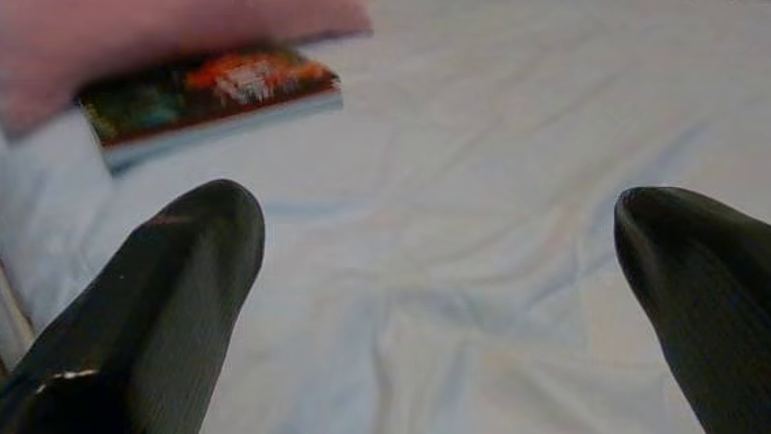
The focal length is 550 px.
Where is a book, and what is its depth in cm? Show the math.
Position in the image: (206, 97)
Endpoints: (93, 130), (323, 64)
Apparent size = sqrt((323 - 93)^2 + (130 - 64)^2) = 239 px
Real size ≈ 20.4 cm
Depth = focal length * real size / apparent size = 550 * 20.4 / 239 = 46.9 cm
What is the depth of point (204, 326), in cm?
7.6
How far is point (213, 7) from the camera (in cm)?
53.1
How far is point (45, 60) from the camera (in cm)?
46.6
